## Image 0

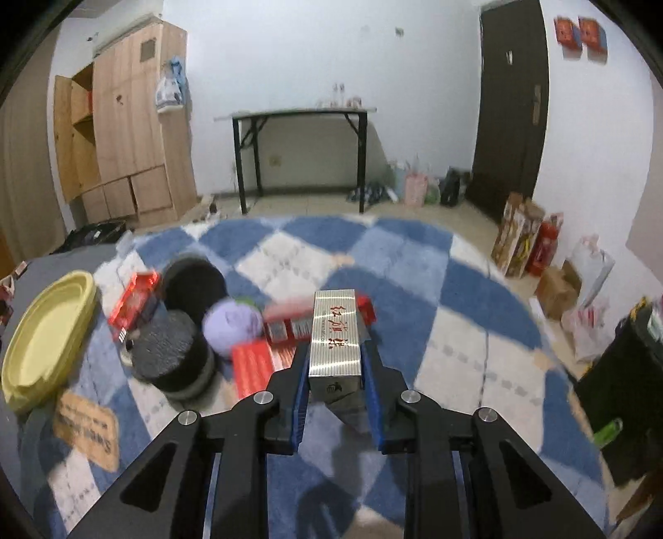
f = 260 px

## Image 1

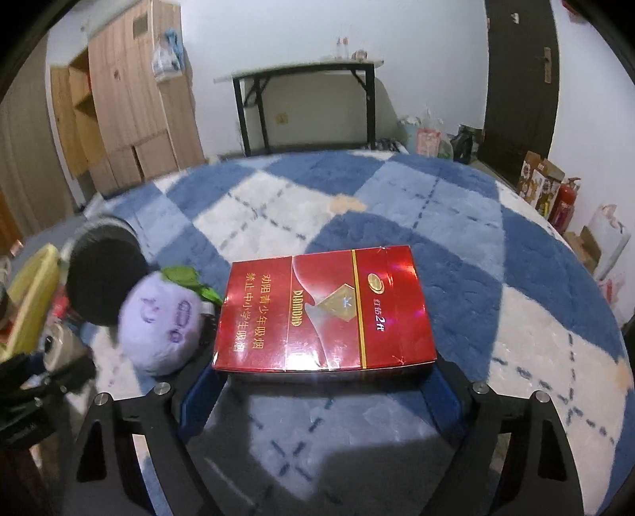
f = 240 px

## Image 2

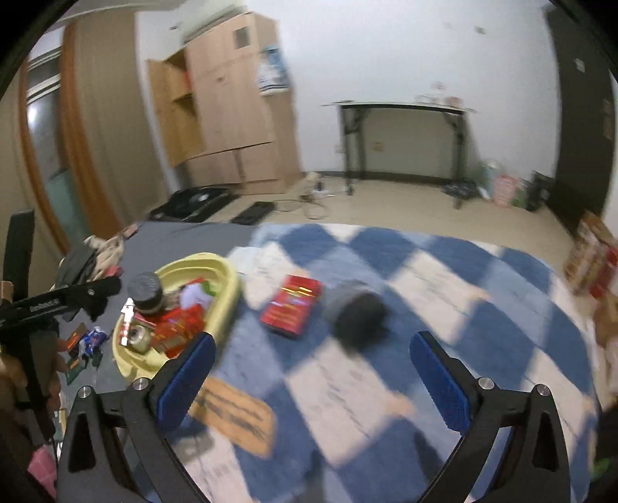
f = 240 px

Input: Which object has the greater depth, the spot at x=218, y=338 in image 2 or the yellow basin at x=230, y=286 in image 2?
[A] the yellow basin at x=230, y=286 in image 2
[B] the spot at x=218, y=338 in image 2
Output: [A] the yellow basin at x=230, y=286 in image 2
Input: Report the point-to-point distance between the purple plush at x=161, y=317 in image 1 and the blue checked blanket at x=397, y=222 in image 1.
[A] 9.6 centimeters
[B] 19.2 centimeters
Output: [B] 19.2 centimeters
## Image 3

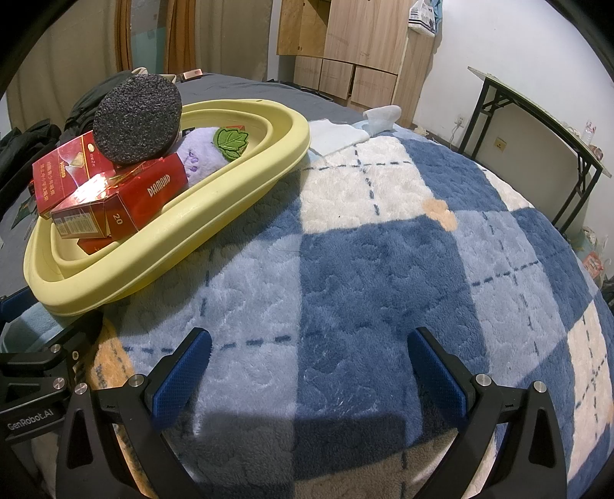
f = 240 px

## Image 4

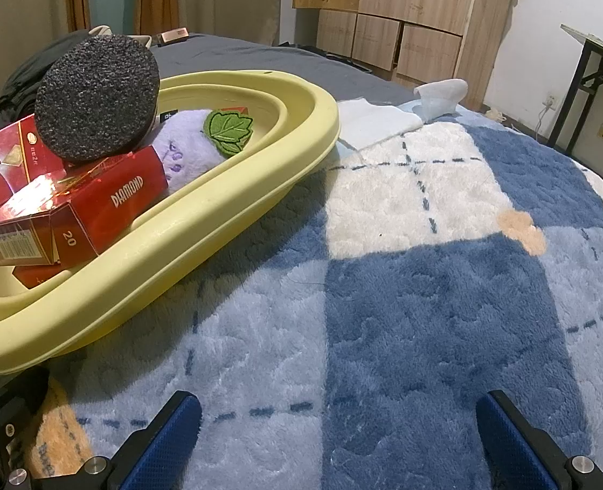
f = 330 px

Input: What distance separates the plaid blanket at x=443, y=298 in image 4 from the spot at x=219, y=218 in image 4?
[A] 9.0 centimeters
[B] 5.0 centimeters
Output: [A] 9.0 centimeters
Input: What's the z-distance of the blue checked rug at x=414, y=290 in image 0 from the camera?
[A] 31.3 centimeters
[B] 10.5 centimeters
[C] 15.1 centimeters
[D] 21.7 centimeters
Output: [A] 31.3 centimeters
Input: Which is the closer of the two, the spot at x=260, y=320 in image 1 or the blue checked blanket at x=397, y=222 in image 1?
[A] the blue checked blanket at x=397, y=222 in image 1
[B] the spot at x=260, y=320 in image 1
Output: [B] the spot at x=260, y=320 in image 1
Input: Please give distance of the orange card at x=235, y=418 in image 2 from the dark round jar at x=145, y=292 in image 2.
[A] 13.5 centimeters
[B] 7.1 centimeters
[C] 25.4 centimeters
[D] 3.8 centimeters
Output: [C] 25.4 centimeters
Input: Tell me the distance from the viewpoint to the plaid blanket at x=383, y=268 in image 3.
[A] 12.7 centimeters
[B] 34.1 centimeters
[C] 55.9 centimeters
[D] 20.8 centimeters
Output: [A] 12.7 centimeters
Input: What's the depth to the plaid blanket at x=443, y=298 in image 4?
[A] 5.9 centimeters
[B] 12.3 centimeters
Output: [B] 12.3 centimeters
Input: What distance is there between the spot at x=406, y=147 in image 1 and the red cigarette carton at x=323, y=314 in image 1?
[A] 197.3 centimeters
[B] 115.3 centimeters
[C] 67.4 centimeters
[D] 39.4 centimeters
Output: [A] 197.3 centimeters
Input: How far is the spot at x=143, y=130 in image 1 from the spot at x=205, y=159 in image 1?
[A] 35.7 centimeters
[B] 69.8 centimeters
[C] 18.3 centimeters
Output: [B] 69.8 centimeters
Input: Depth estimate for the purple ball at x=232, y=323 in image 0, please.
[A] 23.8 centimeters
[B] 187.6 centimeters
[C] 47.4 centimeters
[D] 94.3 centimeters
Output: [A] 23.8 centimeters
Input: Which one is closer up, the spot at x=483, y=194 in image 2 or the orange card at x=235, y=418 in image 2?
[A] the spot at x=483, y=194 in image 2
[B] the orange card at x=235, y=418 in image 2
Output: [B] the orange card at x=235, y=418 in image 2
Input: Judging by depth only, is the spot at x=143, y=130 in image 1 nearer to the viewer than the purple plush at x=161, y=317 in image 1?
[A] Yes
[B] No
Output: [B] No
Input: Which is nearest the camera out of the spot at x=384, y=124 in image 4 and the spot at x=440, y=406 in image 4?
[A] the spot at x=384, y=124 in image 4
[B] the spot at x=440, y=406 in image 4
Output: [B] the spot at x=440, y=406 in image 4
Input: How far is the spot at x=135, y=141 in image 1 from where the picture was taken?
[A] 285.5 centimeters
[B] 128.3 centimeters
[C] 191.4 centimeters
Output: [B] 128.3 centimeters
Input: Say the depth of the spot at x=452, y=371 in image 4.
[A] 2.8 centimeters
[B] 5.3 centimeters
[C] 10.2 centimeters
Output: [C] 10.2 centimeters
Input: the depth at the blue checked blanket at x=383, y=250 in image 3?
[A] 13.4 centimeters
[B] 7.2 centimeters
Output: [A] 13.4 centimeters
